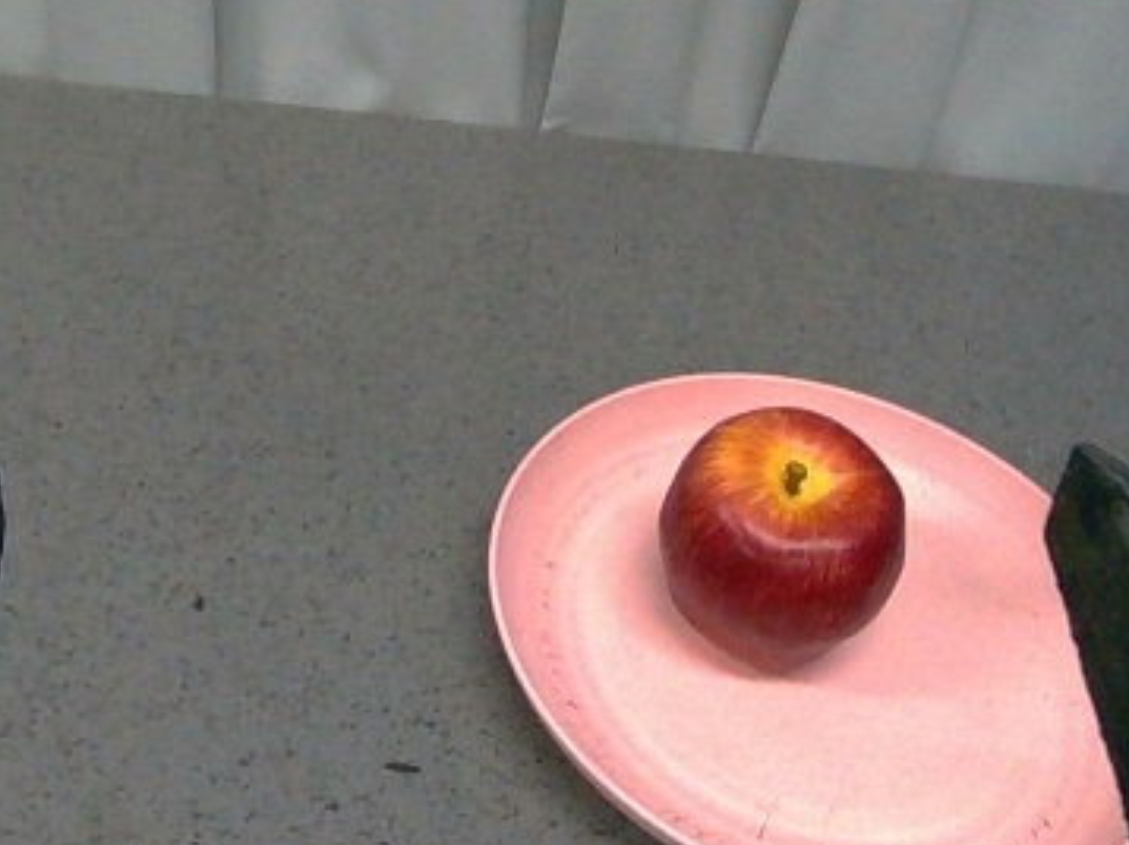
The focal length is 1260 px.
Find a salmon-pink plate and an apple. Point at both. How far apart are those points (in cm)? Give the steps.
Salmon-pink plate: at (916, 783), depth ≈ 39.5 cm
Apple: at (783, 515), depth ≈ 39.7 cm
Difference in the image plane ≈ 9.5 cm
Depth difference = 39.7 - 39.5 = 0.2 cm
Distance = √(difference in the image plane² + depth difference²) = √(9.5² + 0.2²) = 9.5 cm
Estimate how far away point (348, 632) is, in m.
0.44
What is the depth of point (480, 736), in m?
0.41
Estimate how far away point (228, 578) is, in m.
0.46
